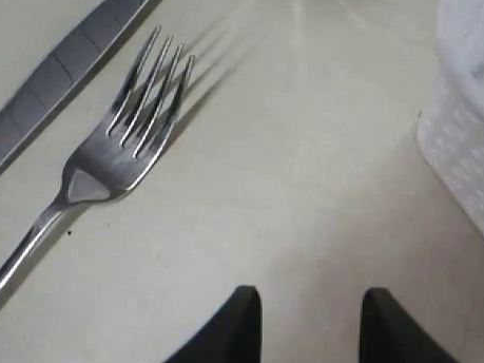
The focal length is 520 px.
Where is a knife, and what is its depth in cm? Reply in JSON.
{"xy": [73, 62], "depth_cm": 19.2}
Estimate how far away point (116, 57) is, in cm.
19.4
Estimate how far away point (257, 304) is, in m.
0.108
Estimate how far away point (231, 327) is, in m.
0.094
